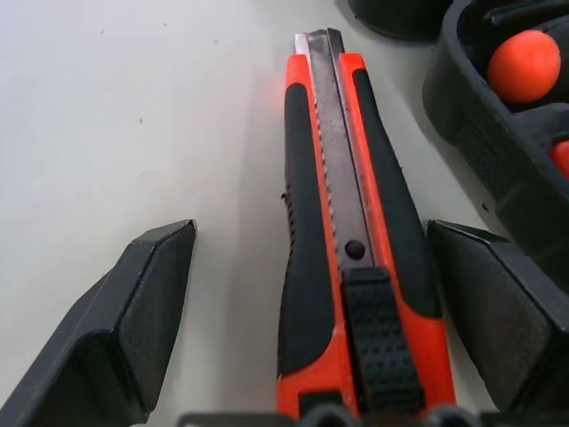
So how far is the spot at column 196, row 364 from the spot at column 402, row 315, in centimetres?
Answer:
5.1 cm
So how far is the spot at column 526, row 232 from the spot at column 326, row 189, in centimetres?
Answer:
5.2 cm
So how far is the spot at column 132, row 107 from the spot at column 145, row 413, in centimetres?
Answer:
10.3 cm
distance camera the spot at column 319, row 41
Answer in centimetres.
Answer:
12.6 cm
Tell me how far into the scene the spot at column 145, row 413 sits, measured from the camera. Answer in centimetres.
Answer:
7.0 cm
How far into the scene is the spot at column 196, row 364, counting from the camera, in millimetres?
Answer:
87 mm
